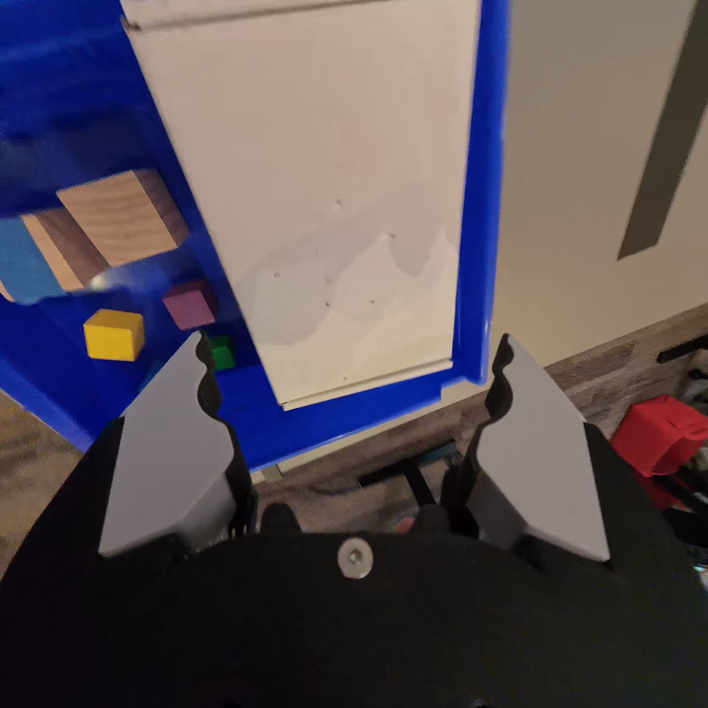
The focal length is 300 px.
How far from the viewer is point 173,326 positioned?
0.772 ft

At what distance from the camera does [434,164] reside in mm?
117

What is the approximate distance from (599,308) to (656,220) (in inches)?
3.76

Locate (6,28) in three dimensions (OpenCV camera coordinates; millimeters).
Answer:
(-103, -97, 88)

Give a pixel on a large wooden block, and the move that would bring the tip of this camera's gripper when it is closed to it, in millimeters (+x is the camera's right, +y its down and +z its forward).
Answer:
(122, 218), offset (-124, -57, 6)

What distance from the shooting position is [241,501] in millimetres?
75

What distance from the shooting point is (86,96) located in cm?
13.6

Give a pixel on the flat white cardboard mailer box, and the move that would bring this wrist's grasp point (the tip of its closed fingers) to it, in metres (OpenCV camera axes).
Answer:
(325,199), offset (-0.012, -0.045, -0.038)

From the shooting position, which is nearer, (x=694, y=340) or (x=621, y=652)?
(x=621, y=652)

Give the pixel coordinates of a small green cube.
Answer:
(222, 354)

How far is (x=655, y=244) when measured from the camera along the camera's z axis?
31.4cm

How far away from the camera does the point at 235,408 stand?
238 mm

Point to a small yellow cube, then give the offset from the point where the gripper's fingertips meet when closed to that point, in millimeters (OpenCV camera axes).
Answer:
[113, 335], offset (-164, 2, 49)

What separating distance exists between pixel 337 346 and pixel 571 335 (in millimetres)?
339

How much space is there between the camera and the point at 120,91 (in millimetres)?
141

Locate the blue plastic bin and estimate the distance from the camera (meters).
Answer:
(485, 191), 0.142 meters

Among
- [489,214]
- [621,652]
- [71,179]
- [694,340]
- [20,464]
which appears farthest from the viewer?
[694,340]

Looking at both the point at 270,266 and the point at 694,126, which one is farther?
the point at 694,126

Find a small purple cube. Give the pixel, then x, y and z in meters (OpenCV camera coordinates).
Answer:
(189, 304), at (-0.113, -0.034, 0.205)

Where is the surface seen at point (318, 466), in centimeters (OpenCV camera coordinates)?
(-17.2, 54.8, 145.0)

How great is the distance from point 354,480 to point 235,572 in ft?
5.460

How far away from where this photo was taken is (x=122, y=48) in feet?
0.359

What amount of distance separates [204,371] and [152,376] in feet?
0.567
